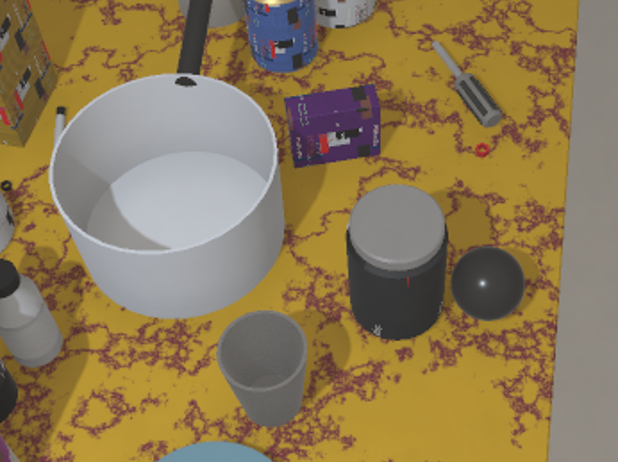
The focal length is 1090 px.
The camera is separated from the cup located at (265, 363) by 95 centimeters.
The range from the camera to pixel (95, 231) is 106 centimeters.
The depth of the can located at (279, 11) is 108 centimeters.
